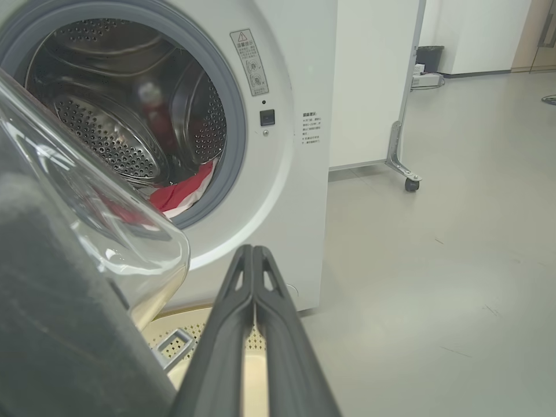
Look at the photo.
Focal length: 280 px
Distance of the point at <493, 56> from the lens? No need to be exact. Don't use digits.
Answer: one hundred seventeen inches
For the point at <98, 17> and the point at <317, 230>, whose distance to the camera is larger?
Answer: the point at <317, 230>
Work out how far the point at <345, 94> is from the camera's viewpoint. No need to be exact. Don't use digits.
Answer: forty-two inches
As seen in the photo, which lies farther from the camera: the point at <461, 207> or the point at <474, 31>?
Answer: the point at <474, 31>
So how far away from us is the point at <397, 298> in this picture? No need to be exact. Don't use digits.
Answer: twenty-nine inches
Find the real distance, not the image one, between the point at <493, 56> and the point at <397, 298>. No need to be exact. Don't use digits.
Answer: one hundred thirty-three inches
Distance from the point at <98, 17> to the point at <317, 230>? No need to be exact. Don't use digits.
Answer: seventeen inches
